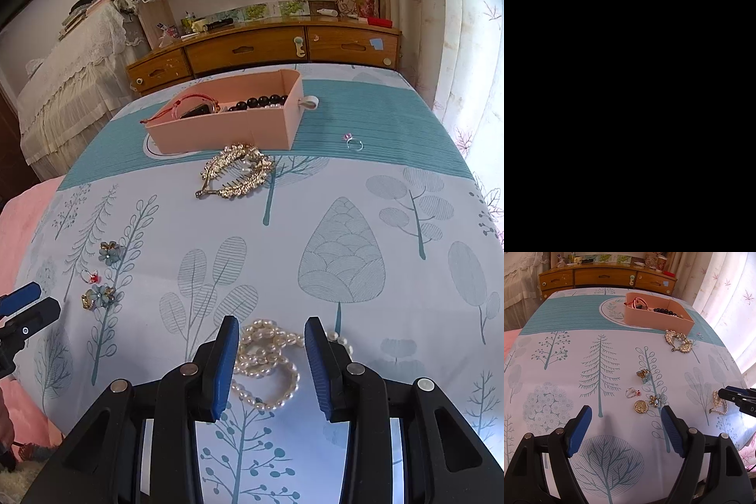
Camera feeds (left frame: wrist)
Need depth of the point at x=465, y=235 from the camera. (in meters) Approximately 0.131 meters.
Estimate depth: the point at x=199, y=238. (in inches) Approximately 7.2 inches.
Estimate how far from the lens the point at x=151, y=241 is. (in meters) Approximately 0.196 meters.
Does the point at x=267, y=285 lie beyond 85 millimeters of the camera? Yes.
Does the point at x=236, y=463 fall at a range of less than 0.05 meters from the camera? No.
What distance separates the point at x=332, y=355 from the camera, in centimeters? Approximately 8.2 centimeters.
